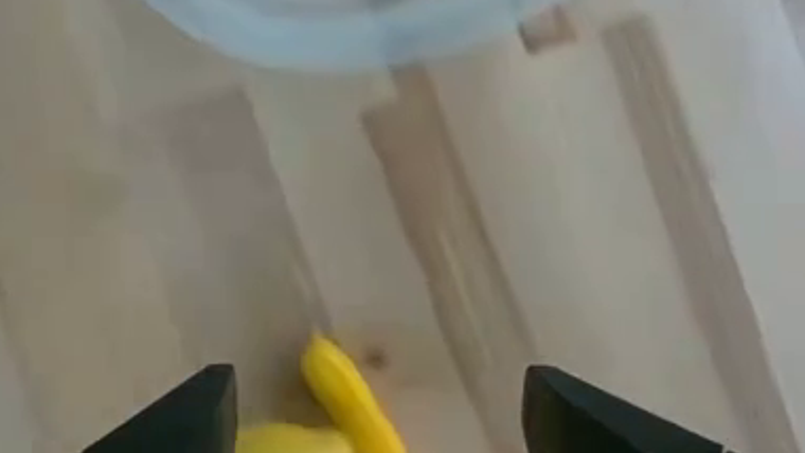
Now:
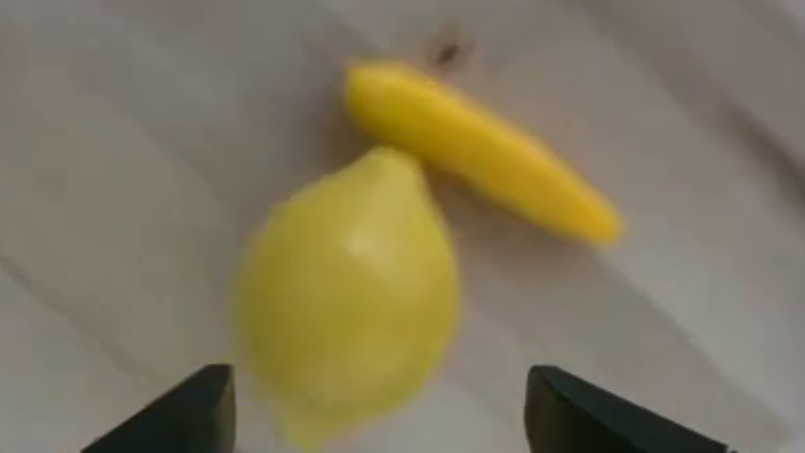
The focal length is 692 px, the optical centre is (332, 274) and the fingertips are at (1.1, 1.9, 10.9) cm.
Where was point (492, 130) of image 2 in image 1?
[382, 428]
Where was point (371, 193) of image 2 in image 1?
[317, 452]
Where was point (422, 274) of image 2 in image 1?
out of view
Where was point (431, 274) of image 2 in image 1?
out of view
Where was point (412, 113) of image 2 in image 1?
[344, 394]
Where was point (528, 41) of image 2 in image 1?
[424, 377]
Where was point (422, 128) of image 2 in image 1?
[347, 407]
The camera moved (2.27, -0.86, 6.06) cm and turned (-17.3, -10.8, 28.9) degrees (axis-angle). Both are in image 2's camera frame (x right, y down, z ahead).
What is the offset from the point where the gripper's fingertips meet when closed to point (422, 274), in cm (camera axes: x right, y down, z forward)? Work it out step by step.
In image 1: out of view, so can't triangulate
Estimated depth ≈ 12.2 cm
Right of the camera = (x − centre x) × depth ÷ focal length = (422 − 332) × 12.2 ÷ 692 = 1.6 cm
Down from the camera = (y − centre y) × depth ÷ focal length = (274 − 274) × 12.2 ÷ 692 = 0.0 cm
Offset = (right, down, depth) − fingertips = (1.6, 0.0, 12.2) − (1.1, 1.9, 10.9) = (0.5, -1.9, 1.3) cm
Between the fingers? no
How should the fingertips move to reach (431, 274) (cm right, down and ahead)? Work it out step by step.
In image 1: out of view, so can't triangulate
Estimated depth ≈ 12.3 cm
Right of the camera = (x − centre x) × depth ÷ focal length = (431 − 332) × 12.3 ÷ 692 = 1.8 cm
Down from the camera = (y − centre y) × depth ÷ focal length = (274 − 274) × 12.3 ÷ 692 = 0.0 cm
Offset = (right, down, depth) − fingertips = (1.8, 0.0, 12.3) − (1.1, 1.9, 10.9) = (0.7, -1.9, 1.4) cm
Between the fingers? no
